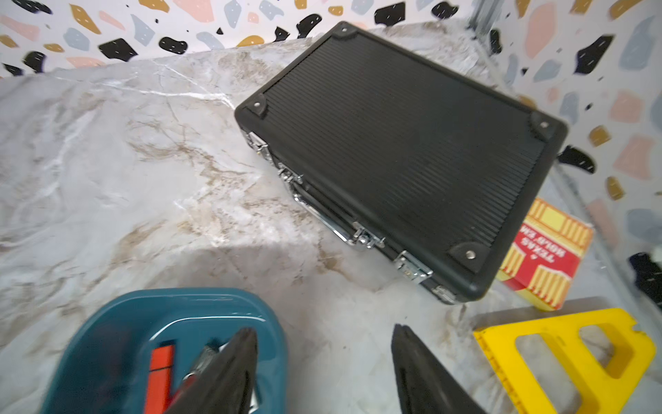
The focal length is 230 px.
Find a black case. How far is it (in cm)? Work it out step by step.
Location: (412, 144)
Opposite edges: (260, 88), (522, 222)
Span in the image = sqrt((522 - 260)**2 + (222 - 88)**2) = 294 px
True span ~ 28.9 cm
Depth = focal length * true span / span in the image = 230 * 28.9 / 294 = 22.6 cm
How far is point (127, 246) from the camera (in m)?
0.268
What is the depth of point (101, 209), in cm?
29.0
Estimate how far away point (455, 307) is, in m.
0.222
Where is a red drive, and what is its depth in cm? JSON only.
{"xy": [161, 373], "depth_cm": 20.5}
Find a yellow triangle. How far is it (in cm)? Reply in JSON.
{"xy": [573, 351], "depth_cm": 19.1}
